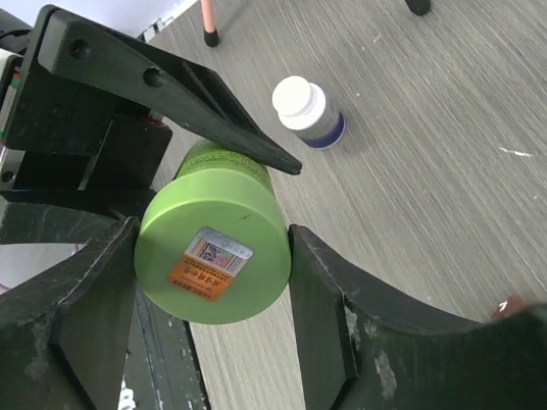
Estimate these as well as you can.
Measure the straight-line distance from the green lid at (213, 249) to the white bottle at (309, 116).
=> About 31.5 cm
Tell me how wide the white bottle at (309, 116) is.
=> About 4.5 cm
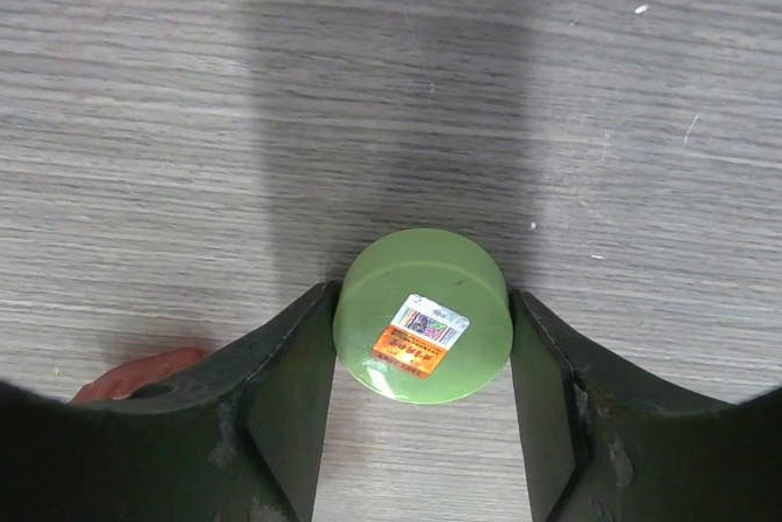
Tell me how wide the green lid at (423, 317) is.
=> About 4.5 cm
